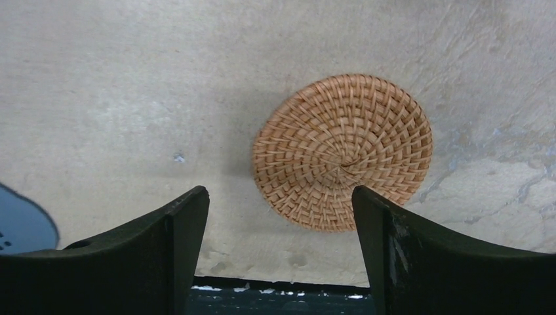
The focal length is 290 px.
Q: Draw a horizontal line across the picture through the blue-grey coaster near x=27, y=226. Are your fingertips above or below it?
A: above
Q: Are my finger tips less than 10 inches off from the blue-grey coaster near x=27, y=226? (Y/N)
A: Y
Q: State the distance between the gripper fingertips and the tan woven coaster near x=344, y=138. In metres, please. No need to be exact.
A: 0.05 metres
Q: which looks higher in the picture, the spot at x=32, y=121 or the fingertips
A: the spot at x=32, y=121
